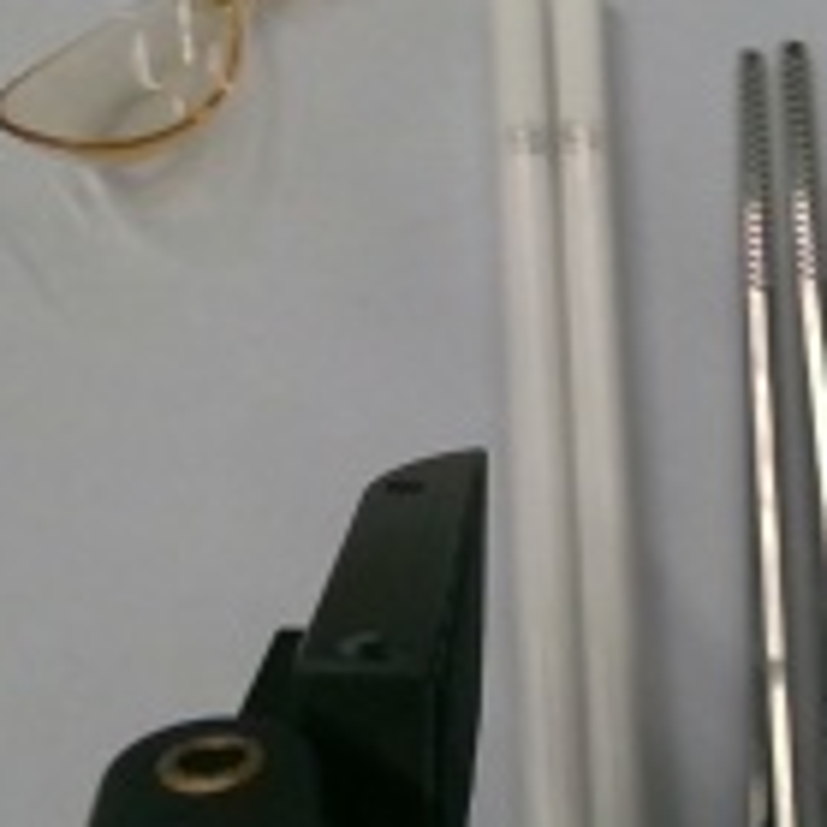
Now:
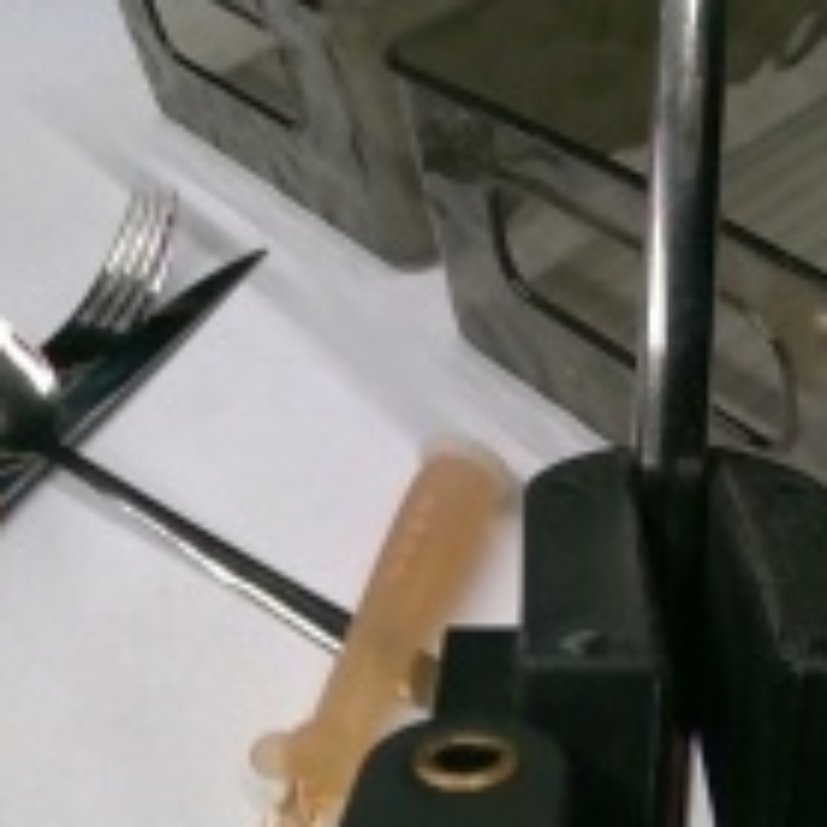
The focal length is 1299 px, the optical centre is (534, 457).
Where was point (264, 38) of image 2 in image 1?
out of view
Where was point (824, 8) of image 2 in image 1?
out of view
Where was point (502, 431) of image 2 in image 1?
out of view
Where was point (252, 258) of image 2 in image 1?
out of view
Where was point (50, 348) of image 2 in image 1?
out of view
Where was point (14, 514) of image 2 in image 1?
out of view
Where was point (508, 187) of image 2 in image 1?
out of view
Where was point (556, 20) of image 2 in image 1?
out of view
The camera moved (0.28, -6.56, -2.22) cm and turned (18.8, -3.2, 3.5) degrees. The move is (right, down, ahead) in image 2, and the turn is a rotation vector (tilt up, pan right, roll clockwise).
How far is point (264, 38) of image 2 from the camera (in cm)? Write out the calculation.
Match in image 1: out of view, so can't triangulate
Depth by eye ≈ 33.5 cm
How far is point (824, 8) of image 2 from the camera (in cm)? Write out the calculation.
Match in image 1: out of view, so can't triangulate
Depth by eye ≈ 36.1 cm
